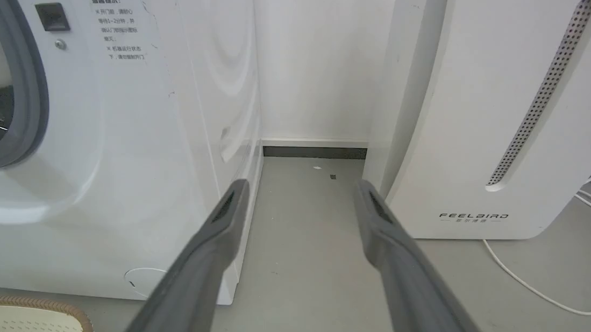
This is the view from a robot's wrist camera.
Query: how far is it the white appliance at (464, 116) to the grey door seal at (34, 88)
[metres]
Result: 0.536 metres
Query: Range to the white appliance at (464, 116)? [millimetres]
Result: 401 millimetres
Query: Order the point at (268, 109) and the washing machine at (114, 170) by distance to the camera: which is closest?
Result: The washing machine at (114, 170)
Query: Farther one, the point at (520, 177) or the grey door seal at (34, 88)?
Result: The point at (520, 177)
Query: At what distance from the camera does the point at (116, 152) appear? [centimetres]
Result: 27.2 centimetres
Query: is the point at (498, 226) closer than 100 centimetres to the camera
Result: Yep
